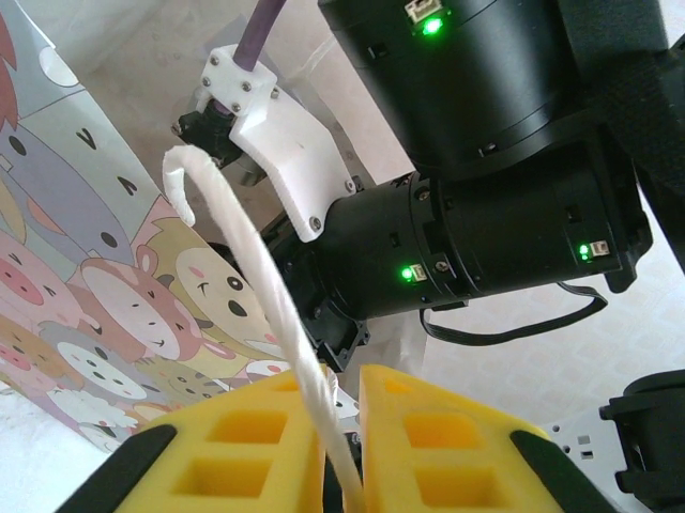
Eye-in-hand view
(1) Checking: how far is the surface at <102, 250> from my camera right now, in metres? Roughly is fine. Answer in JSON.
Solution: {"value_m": 0.14}
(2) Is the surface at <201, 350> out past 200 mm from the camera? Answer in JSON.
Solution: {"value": false}
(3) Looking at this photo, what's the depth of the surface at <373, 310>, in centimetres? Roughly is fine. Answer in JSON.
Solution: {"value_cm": 18}
